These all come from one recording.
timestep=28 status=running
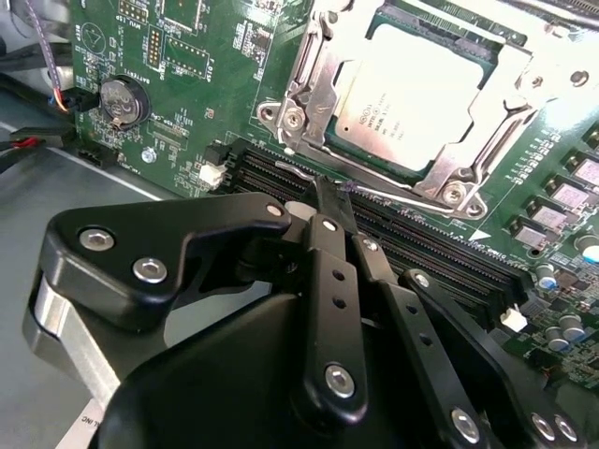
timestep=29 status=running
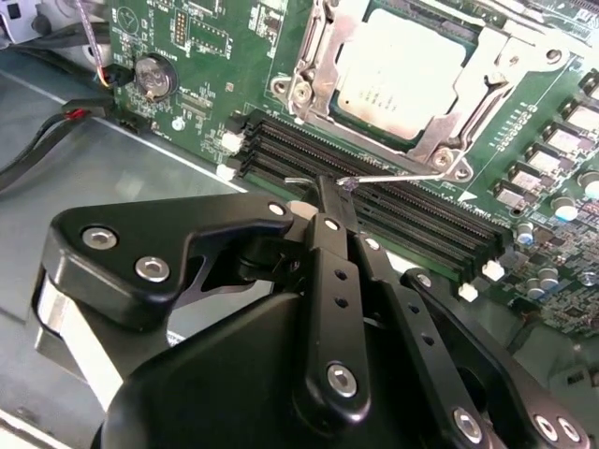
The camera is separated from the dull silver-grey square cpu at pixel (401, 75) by 0.15 m.
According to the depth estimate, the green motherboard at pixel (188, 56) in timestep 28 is 0.15 m from the camera.
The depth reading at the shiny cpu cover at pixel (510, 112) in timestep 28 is 0.12 m.
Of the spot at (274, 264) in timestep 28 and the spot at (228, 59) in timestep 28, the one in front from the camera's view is the spot at (274, 264) in timestep 28.
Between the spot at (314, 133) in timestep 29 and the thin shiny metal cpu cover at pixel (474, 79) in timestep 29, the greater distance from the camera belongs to the spot at (314, 133) in timestep 29.
